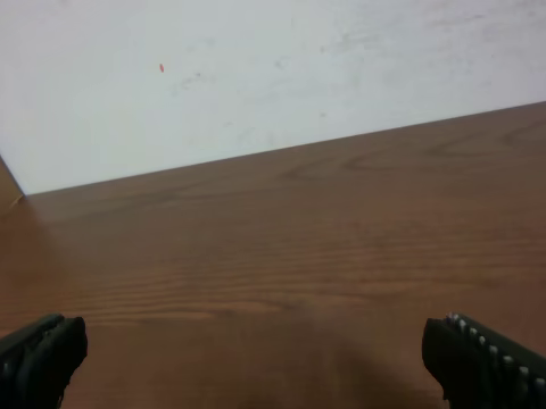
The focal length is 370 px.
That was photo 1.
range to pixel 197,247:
436 mm
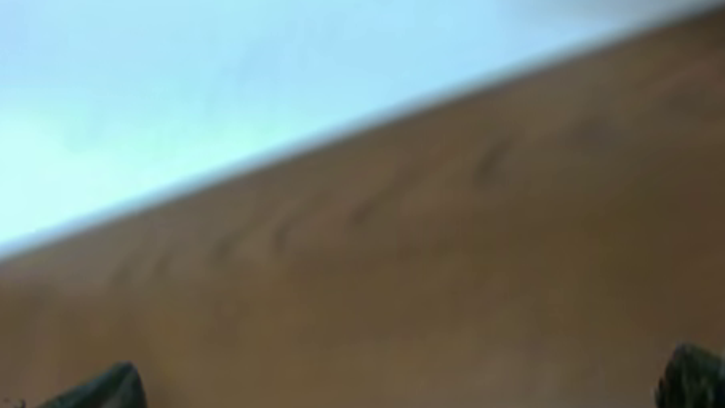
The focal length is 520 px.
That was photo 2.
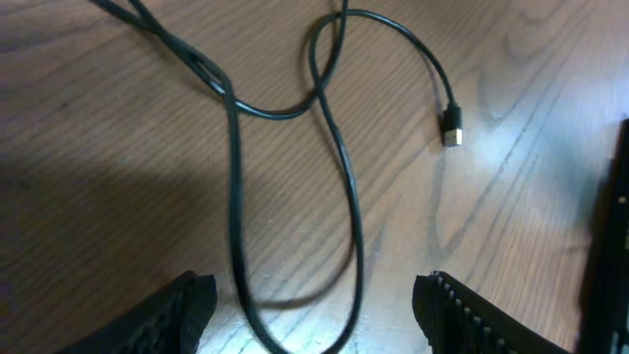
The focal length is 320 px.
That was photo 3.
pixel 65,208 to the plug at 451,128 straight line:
244 mm
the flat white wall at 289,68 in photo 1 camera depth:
563 mm
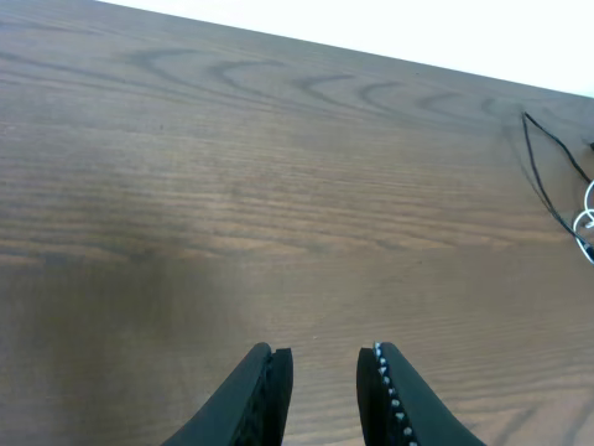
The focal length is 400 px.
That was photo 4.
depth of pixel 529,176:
595 mm
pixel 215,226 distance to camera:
389 mm
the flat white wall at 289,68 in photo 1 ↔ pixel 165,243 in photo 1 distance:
319 mm
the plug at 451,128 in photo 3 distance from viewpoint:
245 mm
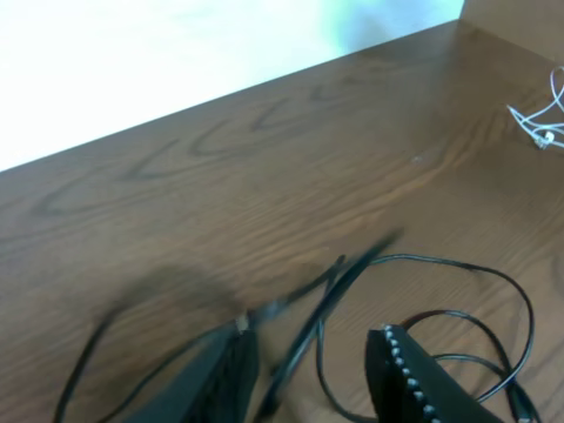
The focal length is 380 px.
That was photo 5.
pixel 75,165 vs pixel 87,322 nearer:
pixel 87,322
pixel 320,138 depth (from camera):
600 mm
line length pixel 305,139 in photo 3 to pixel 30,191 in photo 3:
135 mm
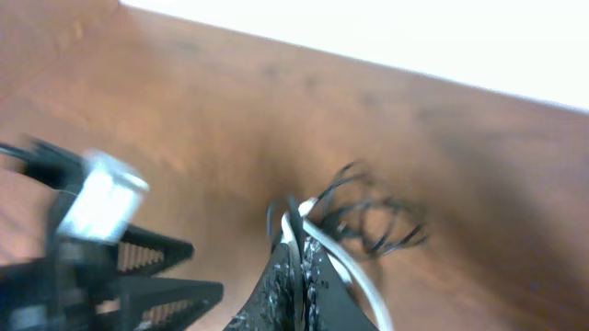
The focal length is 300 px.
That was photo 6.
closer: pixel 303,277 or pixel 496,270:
pixel 303,277
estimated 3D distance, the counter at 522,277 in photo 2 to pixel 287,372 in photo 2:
255 mm
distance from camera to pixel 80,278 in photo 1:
430 mm
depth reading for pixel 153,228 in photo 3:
151 mm
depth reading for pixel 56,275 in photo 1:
449 mm
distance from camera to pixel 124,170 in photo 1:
666 mm
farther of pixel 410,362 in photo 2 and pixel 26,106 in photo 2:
pixel 26,106 in photo 2
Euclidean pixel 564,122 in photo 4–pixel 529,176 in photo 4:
239 mm
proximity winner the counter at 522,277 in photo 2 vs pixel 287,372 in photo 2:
the counter at 522,277 in photo 2
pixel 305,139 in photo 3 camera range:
199 mm
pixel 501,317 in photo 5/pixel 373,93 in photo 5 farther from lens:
pixel 373,93 in photo 5
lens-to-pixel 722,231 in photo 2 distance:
348 mm
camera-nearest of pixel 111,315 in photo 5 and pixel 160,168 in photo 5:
pixel 111,315 in photo 5
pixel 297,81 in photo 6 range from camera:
605 mm
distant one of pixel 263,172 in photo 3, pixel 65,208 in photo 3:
pixel 263,172 in photo 3
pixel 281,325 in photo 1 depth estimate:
311 mm
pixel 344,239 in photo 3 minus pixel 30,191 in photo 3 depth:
58 mm
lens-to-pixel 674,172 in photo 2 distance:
376 mm
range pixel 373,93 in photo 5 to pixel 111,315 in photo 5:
556 mm
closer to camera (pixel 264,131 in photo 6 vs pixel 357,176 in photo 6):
pixel 357,176 in photo 6
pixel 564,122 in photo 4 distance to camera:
730 mm
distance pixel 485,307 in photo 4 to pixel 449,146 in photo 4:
248 mm
